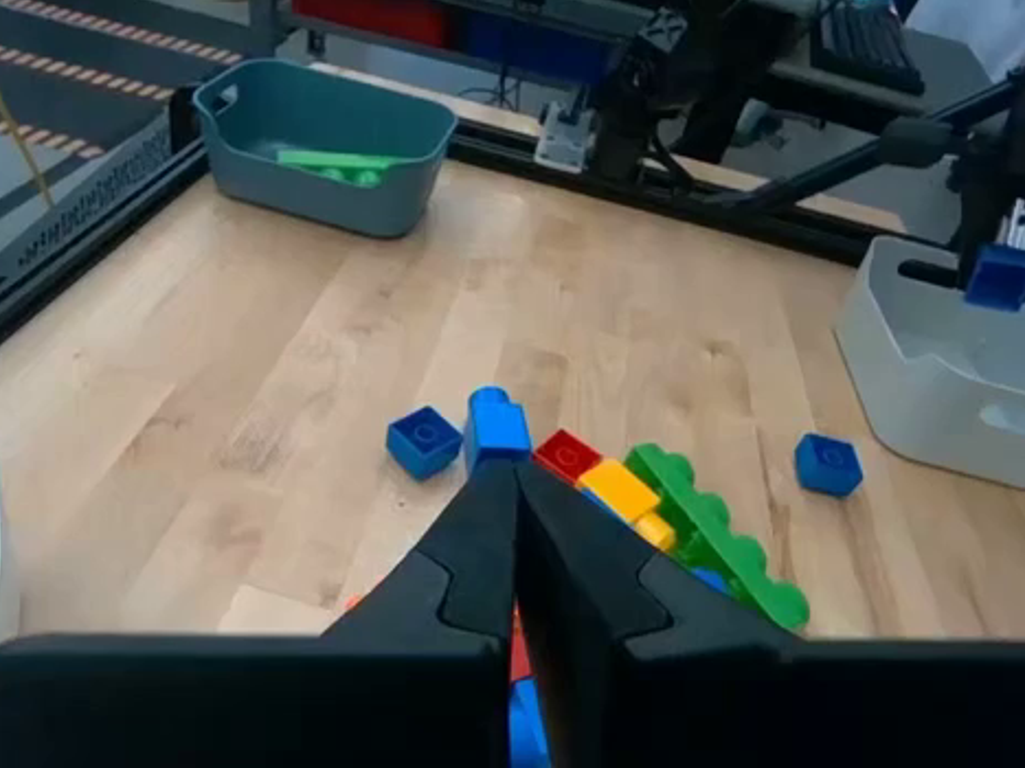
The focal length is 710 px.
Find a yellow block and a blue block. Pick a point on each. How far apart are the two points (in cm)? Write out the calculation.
Yellow block: at (609, 479), depth ≈ 39.0 cm
Blue block: at (424, 439), depth ≈ 39.8 cm
Gap in the image plane ≈ 10.3 cm
Depth gap = 39.8 − 39.0 = 0.8 cm
Total distance = √(gap in the image plane² + depth gap²) = √(10.3² + 0.8²) = 10.3 cm
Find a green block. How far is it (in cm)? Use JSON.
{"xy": [716, 549], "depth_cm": 36.6}
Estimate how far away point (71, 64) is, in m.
2.618
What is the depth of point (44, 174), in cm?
205.0
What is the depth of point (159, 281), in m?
0.497
